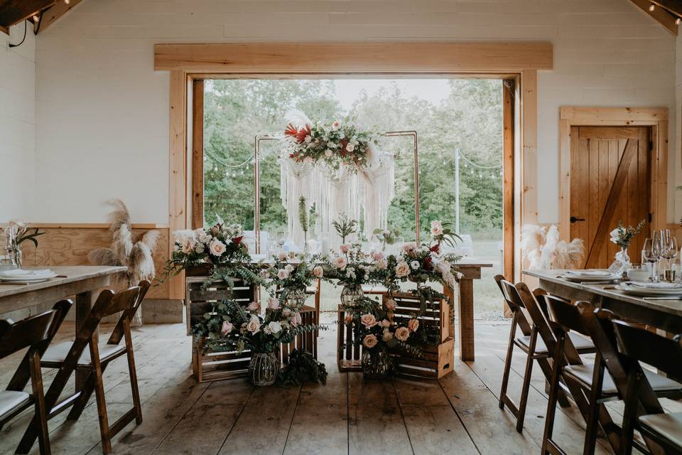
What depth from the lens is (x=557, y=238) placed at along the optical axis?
4426 mm

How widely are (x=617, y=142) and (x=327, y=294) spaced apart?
4.19 meters

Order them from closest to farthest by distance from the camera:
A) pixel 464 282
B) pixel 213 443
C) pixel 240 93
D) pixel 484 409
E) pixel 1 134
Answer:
1. pixel 213 443
2. pixel 484 409
3. pixel 464 282
4. pixel 1 134
5. pixel 240 93

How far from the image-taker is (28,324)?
60.1 inches

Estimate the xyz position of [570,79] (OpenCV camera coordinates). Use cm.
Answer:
(228, -146, 475)

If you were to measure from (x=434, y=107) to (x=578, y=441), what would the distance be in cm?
745

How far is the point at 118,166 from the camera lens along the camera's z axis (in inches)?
187

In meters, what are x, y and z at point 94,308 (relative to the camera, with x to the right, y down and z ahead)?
(-1.00, 0.33, 1.93)

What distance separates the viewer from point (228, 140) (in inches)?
278

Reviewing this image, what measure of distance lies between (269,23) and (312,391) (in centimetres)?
359

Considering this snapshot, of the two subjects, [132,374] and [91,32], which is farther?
[91,32]

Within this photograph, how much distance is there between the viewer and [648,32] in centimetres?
475

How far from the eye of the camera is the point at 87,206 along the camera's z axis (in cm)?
473

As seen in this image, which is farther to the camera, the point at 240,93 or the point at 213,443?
the point at 240,93

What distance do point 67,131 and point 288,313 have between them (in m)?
3.40

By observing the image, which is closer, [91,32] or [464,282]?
[464,282]

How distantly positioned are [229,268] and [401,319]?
3.70ft

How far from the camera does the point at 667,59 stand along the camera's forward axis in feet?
15.6

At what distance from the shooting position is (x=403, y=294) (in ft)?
9.92

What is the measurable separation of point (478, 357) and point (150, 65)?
407 centimetres

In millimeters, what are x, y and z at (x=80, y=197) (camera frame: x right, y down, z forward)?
(-2576, -299, 4727)

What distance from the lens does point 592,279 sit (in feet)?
7.73

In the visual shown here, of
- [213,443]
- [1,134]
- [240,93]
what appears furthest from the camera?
[240,93]
